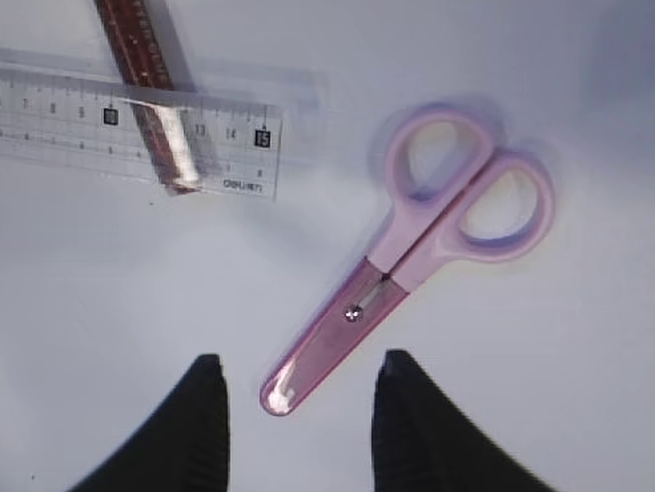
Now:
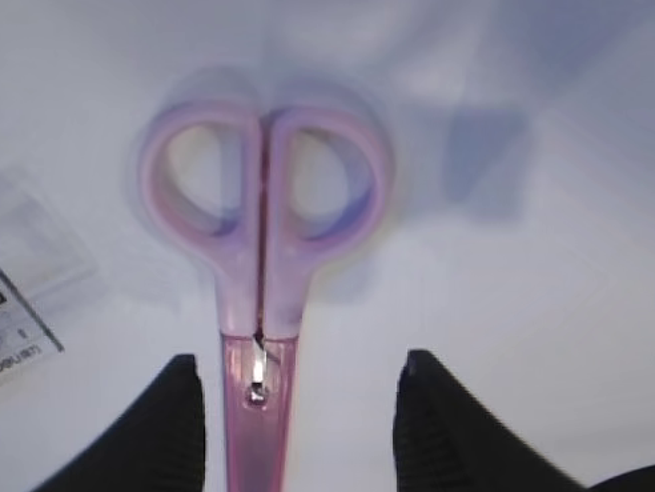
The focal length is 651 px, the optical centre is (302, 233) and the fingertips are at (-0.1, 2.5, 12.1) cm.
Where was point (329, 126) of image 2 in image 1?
[531, 180]
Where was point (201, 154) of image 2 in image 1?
[439, 143]
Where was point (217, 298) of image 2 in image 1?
[380, 233]
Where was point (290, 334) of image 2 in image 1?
[407, 288]
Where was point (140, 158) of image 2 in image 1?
[403, 122]
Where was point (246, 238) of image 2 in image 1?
[429, 211]
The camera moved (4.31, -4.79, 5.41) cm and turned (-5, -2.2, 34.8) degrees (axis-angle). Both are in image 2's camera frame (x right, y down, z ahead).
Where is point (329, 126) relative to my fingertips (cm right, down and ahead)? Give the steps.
Match in image 1: (531, 180)
Lens distortion: small
Corrected for the turn = (531, 180) rotated by (5, 2.2, -34.8) degrees = (472, -9)
Parallax in x = 472 - 329 = 143 px
Pixels from centre = 472 - 302 = 170 px
Depth = (focal length * move right - pixels from centre * move ahead) / parallax = (651 * 4.31 - 170 * 5.41) / 143 = (2805.81 - 919.7) / 143 = 1886.11 / 143 = 13.2 cm
Right of the camera = (x - centre x) * depth / focal length = (329 - 302) * 13.2 / 651 = 0.5 cm
Down from the camera = (y - centre y) * depth / focal length = (126 - 233) * 13.2 / 651 = -2.2 cm
Offset = (right, down, depth) - fingertips = (0.5, -2.2, 13.2) - (-0.1, 2.5, 12.1) = (0.6, -4.7, 1.1) cm
Would closing now pinch that exact spot? no
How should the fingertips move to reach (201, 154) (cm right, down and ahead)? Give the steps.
Match in image 1: (439, 143)
Lens distortion: small
Corrected for the turn = (439, 143) rotated by (5, 2.2, -34.8) degrees = (372, 15)
Parallax in x = 372 - 201 = 171 px
Pixels from centre = 372 - 302 = 70 px
Depth = (focal length * move right - pixels from centre * move ahead) / parallax = (651 * 4.31 - 70 * 5.41) / 171 = (2805.81 - 378.7) / 171 = 2427.11 / 171 = 14.2 cm
Right of the camera = (x - centre x) * depth / focal length = (201 - 302) * 14.2 / 651 = -2.2 cm
Down from the camera = (y - centre y) * depth / focal length = (154 - 233) * 14.2 / 651 = -1.7 cm
Offset = (right, down, depth) - fingertips = (-2.2, -1.7, 14.2) - (-0.1, 2.5, 12.1) = (-2.1, -4.2, 2.1) cm
Would closing now pinch that exact spot? no
